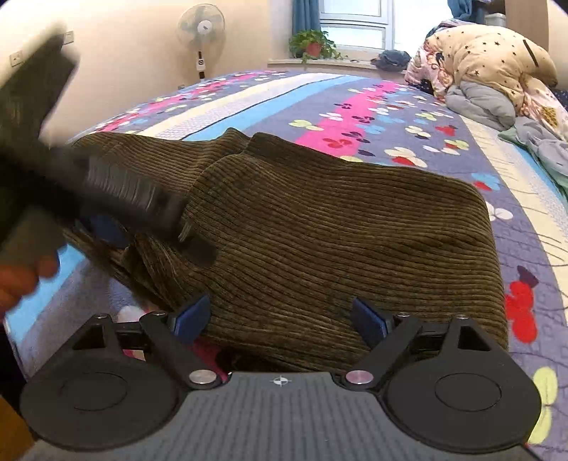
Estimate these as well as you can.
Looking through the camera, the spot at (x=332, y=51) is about 74.1 inches away.
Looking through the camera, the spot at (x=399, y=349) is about 2.7 inches away.
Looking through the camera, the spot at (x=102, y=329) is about 2.9 inches away.
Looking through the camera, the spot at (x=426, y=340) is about 3.1 inches away.
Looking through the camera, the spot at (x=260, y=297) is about 7.2 inches away.
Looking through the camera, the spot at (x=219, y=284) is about 7.5 inches away.
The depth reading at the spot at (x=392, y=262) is 7.4 inches.
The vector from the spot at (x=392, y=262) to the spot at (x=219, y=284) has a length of 5.2 inches.
